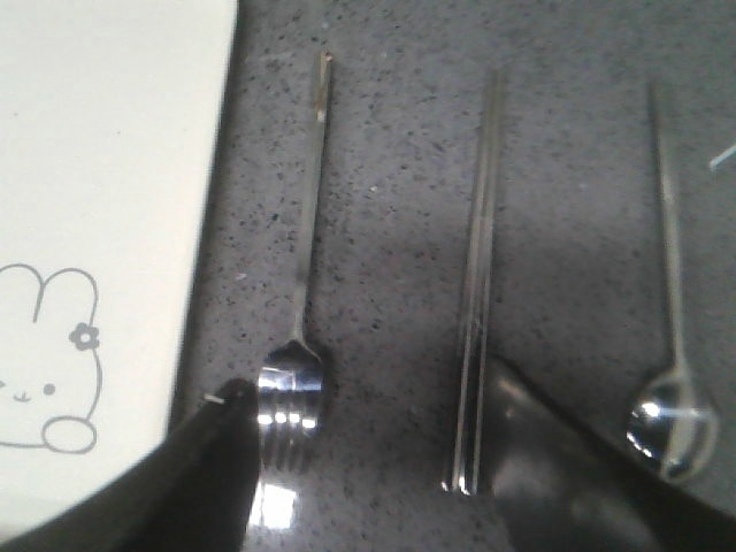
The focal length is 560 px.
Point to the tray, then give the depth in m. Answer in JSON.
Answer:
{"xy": [104, 174], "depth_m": 0.250}

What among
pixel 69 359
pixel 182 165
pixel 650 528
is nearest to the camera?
pixel 650 528

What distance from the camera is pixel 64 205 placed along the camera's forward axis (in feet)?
0.805

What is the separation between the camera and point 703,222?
0.266 meters

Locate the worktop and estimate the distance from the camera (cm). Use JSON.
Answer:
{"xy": [552, 174], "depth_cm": 26.7}

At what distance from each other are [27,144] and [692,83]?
0.315 meters

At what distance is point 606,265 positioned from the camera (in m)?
0.258

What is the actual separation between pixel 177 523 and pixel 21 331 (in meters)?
0.198

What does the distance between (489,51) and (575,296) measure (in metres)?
0.127

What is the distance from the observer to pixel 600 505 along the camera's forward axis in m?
0.072

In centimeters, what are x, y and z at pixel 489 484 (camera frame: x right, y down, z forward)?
(5.0, 8.9, 23.0)

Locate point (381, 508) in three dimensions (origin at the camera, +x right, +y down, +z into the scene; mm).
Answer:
(7, 99, 228)

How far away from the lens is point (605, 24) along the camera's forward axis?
290 mm

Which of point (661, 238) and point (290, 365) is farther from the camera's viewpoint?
point (661, 238)

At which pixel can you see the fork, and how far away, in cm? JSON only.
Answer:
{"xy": [300, 288], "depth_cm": 24.5}

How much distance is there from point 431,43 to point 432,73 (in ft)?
0.055

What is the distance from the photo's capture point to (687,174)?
0.271 meters

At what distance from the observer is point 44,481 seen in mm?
220

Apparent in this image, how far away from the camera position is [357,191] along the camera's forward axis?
258 mm

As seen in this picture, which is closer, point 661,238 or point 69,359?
point 69,359
